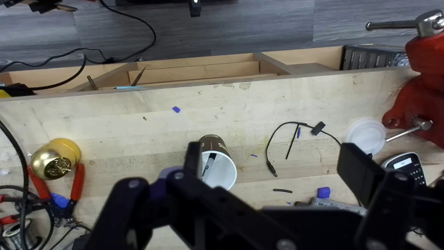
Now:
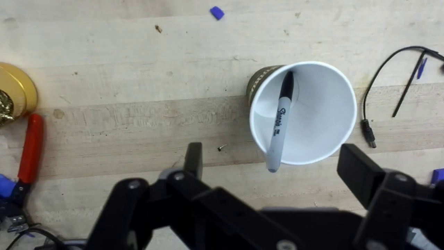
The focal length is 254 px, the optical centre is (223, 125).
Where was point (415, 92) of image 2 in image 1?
[297, 145]
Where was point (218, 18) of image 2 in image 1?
[177, 112]
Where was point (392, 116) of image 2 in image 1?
[285, 158]
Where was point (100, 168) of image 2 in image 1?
hidden
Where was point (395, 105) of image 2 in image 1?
[286, 152]
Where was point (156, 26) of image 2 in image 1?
[143, 117]
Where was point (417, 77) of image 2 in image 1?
[297, 137]
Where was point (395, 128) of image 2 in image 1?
[289, 165]
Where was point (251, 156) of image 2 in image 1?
hidden
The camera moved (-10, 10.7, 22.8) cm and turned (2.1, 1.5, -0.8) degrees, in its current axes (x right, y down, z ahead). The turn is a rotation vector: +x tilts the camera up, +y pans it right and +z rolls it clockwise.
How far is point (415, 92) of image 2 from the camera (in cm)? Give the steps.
Same point in image 1: (297, 145)
Lens distortion: small
Without the rotation = (297, 145) rotated by (-2.1, -1.5, 0.8) degrees = (290, 155)
Disparity in x = 290 - 415 = -125 px
Pixels from centre = 290 - 223 = 67 px
Depth = (focal length × move right - pixels from centre × move ahead) / disparity = (254 × (-10) - 67 × 22.8) / (-125) = (-2540 - 1527.6) / (-125) = -4067.6 / (-125) = 32.5 cm
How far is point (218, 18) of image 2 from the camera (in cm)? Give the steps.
Same point in image 1: (177, 112)
Lens distortion: small
Without the rotation = (177, 112) rotated by (-2.1, -1.5, 0.8) degrees = (170, 121)
Disparity in y = 121 - 18 = 103 px
Pixels from centre = 121 - 125 = -4 px
Depth = (focal length × move down - pixels from centre × move ahead) / disparity = (254 × 10.7 - (-4) × 22.8) / 103 = (2717.8 - (-91.2)) / 103 = 2809 / 103 = 27.3 cm
